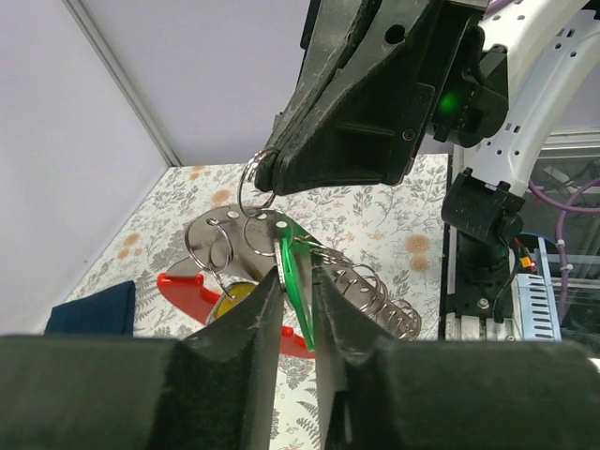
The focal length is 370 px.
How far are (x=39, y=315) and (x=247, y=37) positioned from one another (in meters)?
0.685

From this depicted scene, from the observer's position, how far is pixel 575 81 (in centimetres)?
37.8

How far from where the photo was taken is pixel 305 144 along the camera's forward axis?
123 mm

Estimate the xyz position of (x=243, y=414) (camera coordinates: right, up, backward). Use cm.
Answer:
(-1.0, -3.1, -6.0)

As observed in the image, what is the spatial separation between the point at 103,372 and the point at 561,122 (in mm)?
831

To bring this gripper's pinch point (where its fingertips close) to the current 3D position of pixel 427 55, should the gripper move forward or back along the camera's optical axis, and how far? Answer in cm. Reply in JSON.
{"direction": "forward", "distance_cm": 2.0}

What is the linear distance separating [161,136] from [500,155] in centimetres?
83.0

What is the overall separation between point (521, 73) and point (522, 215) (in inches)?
12.97

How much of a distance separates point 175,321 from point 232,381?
614mm

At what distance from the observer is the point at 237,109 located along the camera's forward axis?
843mm

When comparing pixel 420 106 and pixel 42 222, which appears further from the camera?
pixel 42 222

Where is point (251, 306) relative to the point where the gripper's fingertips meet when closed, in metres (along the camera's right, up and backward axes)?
(-0.010, -0.003, 0.048)

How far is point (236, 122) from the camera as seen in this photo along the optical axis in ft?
2.857

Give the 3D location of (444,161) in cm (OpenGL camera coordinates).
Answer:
(27.7, 13.2, -70.4)

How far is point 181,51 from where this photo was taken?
30.52 inches

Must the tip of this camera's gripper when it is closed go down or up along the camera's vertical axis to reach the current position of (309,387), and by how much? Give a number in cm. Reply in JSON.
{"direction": "down", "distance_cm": 18.7}

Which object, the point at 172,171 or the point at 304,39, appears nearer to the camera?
the point at 304,39

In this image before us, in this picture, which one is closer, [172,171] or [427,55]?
[427,55]

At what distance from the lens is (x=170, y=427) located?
3.4 centimetres

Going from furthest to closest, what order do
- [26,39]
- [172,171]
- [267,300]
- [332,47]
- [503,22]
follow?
[172,171]
[26,39]
[503,22]
[332,47]
[267,300]

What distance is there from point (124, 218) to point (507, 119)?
0.816m

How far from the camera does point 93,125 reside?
80.3 centimetres

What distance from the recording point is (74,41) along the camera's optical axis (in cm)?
75.8

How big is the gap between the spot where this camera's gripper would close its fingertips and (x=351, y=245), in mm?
483

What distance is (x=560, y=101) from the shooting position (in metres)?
0.384

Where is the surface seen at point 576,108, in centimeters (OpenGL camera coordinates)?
(48.7, 21.7, -64.1)

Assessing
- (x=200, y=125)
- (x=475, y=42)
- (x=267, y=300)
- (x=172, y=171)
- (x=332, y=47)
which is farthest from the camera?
(x=172, y=171)
